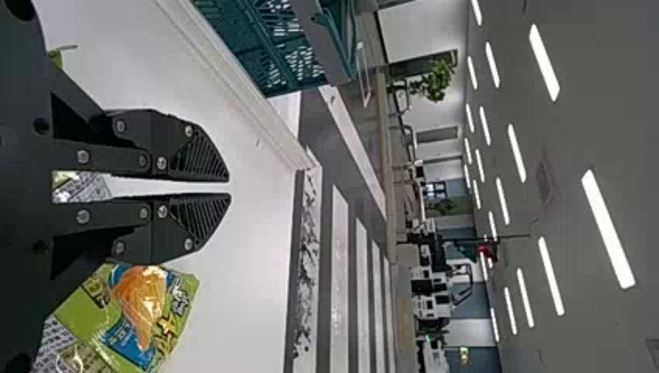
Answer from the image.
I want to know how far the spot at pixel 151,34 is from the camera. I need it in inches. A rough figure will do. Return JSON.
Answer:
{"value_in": 13}
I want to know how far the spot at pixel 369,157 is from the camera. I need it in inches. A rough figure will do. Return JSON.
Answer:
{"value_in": 230}
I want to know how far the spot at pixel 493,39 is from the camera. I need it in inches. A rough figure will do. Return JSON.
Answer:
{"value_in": 295}
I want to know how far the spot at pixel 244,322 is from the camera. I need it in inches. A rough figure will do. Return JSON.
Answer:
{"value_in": 17}
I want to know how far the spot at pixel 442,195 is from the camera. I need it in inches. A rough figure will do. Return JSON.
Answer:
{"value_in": 480}
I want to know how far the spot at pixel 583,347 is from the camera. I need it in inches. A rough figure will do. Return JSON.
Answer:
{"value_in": 180}
